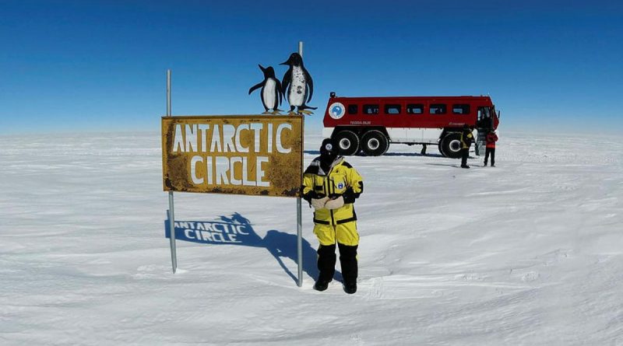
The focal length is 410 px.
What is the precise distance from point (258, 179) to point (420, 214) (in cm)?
310

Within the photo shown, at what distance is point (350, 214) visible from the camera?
3.55m

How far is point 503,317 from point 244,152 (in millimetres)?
2645

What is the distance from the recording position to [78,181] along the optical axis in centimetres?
1084

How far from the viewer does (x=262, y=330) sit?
2.87 meters

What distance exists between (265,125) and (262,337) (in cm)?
190

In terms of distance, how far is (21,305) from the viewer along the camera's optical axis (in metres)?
3.11

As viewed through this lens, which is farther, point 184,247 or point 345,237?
point 184,247

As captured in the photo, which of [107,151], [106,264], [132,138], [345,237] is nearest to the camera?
[345,237]

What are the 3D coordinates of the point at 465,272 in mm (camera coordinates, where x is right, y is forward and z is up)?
(1498, 3979, -971)

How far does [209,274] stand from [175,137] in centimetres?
142

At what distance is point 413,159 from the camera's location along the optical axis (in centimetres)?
1673

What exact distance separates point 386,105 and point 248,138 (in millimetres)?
14972

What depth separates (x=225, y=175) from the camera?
4121 mm

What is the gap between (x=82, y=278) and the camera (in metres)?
3.74

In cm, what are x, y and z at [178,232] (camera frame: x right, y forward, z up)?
(-183, 564, -83)

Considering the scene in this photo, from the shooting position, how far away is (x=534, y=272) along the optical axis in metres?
3.87

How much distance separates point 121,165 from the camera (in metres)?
15.3

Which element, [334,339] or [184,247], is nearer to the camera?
[334,339]

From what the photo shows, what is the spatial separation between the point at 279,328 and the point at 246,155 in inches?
69.8

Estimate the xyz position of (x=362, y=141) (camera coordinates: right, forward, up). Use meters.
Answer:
(2.33, 18.62, 1.42)

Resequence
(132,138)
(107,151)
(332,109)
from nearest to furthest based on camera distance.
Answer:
(332,109)
(107,151)
(132,138)
